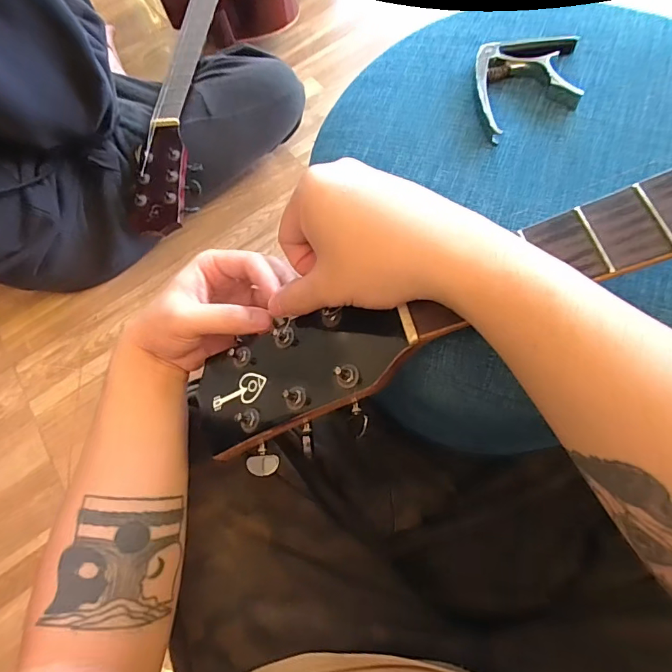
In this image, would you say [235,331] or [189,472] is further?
[189,472]

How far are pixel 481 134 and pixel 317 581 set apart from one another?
0.371m

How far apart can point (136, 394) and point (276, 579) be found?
191 mm

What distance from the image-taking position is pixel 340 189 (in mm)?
235

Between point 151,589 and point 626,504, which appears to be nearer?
point 626,504

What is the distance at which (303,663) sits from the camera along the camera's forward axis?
0.365 meters

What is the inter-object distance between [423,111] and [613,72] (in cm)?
13.6

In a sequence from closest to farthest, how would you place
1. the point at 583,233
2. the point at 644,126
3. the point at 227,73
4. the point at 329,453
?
the point at 583,233 → the point at 644,126 → the point at 329,453 → the point at 227,73

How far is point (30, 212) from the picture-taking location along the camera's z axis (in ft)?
1.974

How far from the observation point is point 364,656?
35.9 centimetres

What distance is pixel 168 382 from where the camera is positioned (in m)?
0.367

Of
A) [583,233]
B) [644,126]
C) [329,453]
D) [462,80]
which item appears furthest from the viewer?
[329,453]

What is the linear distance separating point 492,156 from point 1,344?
812mm

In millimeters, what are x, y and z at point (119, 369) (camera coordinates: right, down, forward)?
(-169, 26, 352)

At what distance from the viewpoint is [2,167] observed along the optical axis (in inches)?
22.09

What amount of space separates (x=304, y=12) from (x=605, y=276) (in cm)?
100.6

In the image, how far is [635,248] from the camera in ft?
0.763

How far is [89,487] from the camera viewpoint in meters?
0.331

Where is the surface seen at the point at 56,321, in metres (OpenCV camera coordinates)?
(-0.465, -0.023, 0.751)

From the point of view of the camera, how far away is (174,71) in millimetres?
684

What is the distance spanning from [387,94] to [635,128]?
0.173m

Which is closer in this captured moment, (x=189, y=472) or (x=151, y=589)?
(x=151, y=589)

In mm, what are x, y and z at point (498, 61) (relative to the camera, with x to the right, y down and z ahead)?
(118, -199, 327)
